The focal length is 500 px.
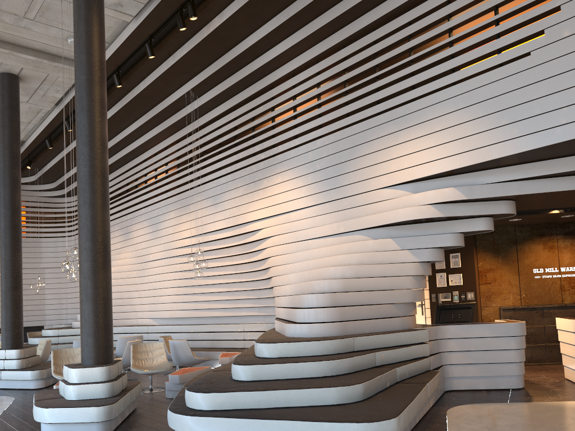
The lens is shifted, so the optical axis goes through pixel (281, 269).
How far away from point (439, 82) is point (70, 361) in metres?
6.89

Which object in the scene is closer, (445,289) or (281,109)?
(281,109)

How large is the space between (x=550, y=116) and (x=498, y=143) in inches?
22.9

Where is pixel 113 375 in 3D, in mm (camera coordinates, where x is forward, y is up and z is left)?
(5817, -1248, 1981)

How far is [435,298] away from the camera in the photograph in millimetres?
9572

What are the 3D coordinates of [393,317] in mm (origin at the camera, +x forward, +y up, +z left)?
(6730, -657, -1517)

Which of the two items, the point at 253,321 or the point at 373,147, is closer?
the point at 373,147

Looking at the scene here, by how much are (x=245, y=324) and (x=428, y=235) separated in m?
5.14

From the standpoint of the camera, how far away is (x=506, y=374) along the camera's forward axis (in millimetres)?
6776

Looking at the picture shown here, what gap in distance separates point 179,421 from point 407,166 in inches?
171

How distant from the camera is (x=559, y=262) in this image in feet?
29.1

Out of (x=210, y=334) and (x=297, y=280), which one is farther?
(x=210, y=334)

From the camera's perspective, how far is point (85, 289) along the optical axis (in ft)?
19.4

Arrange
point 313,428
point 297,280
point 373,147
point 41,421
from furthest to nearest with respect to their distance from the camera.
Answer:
point 297,280
point 373,147
point 41,421
point 313,428

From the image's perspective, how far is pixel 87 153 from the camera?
601 cm

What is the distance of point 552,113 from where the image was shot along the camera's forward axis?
206 inches

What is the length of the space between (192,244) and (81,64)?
5297mm

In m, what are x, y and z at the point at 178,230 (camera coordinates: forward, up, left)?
(11.40, 0.88, 2.37)

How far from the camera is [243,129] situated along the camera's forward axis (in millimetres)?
9600

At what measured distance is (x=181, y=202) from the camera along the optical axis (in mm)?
11324

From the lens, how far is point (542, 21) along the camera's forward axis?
5325 mm

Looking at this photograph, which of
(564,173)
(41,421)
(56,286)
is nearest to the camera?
(41,421)

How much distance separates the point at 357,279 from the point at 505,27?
339 cm
